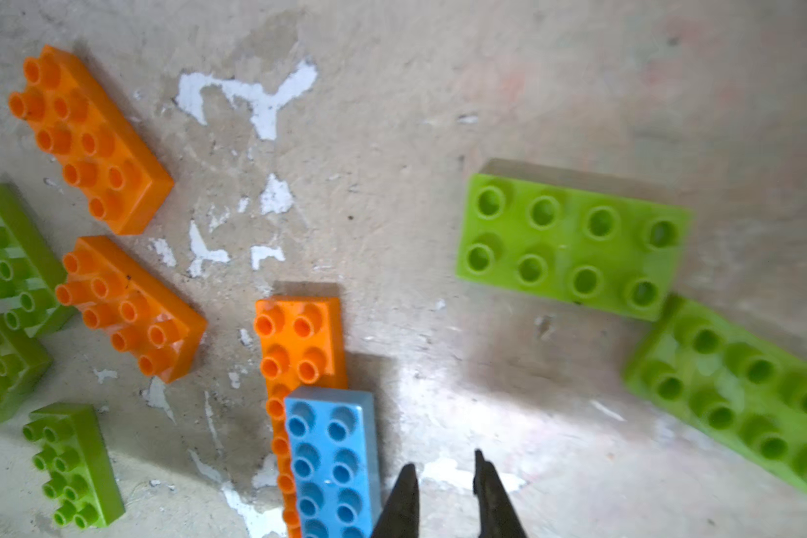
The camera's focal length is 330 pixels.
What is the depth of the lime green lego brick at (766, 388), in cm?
9.2
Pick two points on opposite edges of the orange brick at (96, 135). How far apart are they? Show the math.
True span ≈ 3.3 cm
Opposite edges: (60, 163), (122, 115)
Span in pixels = √((122 - 60)² + (163 - 115)²) = 78 px
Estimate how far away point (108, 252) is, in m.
0.146
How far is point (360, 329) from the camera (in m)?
0.133
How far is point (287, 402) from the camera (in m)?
0.125
